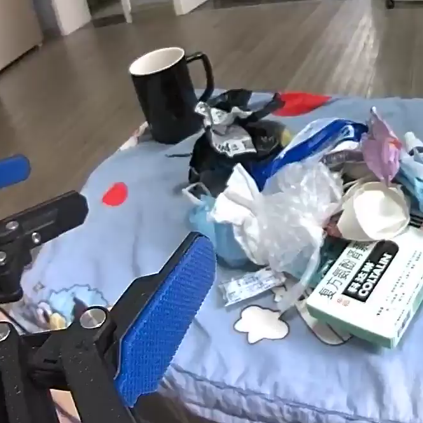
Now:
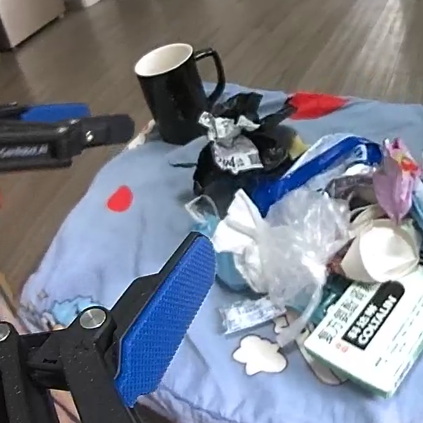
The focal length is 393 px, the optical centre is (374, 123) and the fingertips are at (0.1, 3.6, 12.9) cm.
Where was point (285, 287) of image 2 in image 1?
[284, 252]
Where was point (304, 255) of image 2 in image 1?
[302, 217]
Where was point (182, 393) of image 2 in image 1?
[185, 365]
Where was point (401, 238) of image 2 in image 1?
[392, 199]
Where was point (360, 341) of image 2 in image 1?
[361, 295]
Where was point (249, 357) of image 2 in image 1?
[250, 326]
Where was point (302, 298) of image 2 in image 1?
[300, 262]
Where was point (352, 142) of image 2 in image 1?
[339, 125]
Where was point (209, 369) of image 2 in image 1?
[211, 340]
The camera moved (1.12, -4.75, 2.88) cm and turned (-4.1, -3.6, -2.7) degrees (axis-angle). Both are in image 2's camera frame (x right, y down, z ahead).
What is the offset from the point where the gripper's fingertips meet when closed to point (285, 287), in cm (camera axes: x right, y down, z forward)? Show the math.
Match in image 1: (284, 252)
Lens distortion: too large to triangulate
Estimated depth: about 27.1 cm
Right of the camera: about -6.6 cm
Down from the camera: about 12.3 cm
Offset = (right, down, depth) - fingertips = (-6.6, 12.3, 27.1) - (0.1, 3.6, 12.9) = (-6.7, 8.7, 14.2) cm
Between the fingers? no
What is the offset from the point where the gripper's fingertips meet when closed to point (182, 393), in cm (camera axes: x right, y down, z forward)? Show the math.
Match in image 1: (185, 365)
Lens distortion: too large to triangulate
Estimated depth: about 22.1 cm
Right of the camera: about -14.7 cm
Down from the camera: about 20.7 cm
Offset = (right, down, depth) - fingertips = (-14.7, 20.7, 22.1) - (0.1, 3.6, 12.9) = (-14.8, 17.1, 9.2) cm
Between the fingers? no
